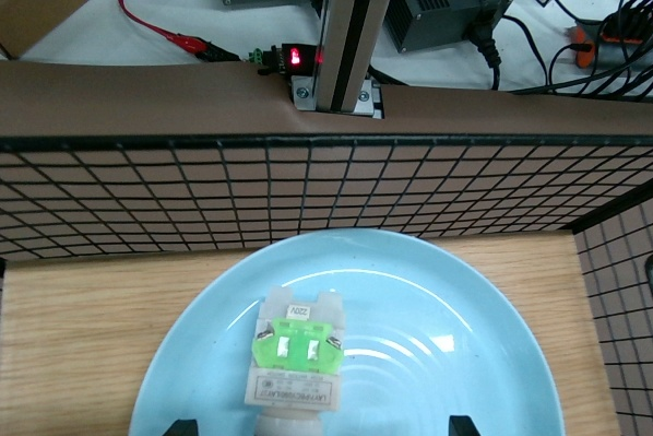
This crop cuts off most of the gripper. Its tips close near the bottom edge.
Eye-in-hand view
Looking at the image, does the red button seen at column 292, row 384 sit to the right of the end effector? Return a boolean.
false

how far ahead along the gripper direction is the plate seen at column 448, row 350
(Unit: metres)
0.046

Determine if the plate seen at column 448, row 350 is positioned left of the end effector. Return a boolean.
false

